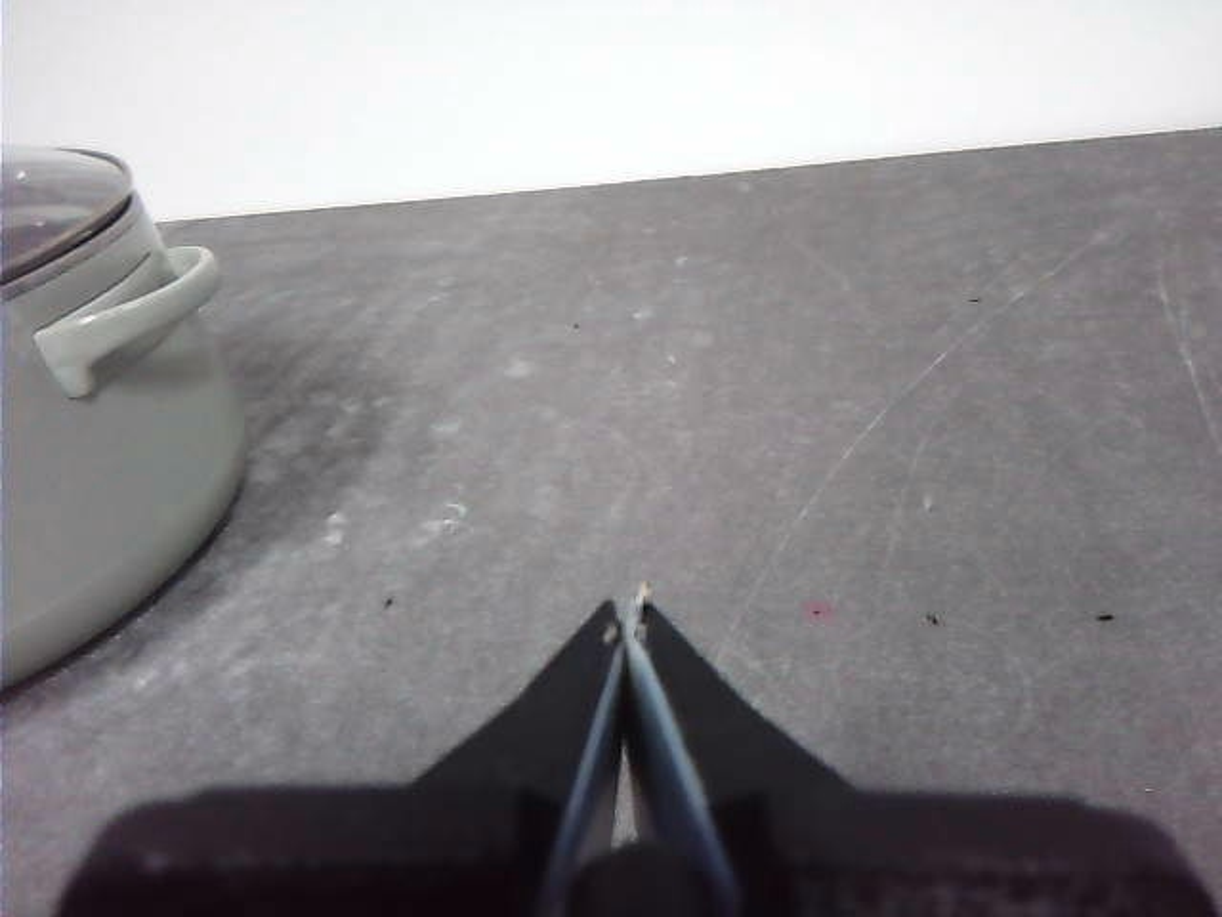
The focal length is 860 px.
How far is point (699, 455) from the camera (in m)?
0.382
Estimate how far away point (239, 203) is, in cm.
81.5
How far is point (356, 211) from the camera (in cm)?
77.6
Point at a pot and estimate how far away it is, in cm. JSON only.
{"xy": [121, 400], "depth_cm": 29.7}
